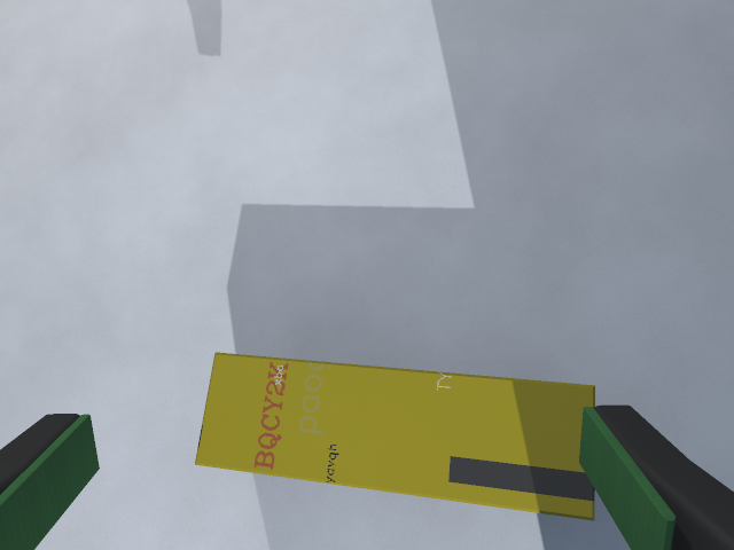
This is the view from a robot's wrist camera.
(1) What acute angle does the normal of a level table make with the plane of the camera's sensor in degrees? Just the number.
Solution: 69
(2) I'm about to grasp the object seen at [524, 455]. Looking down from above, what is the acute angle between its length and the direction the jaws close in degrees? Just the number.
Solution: 7
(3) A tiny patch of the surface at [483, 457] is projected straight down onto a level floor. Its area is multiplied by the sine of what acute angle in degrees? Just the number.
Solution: 90
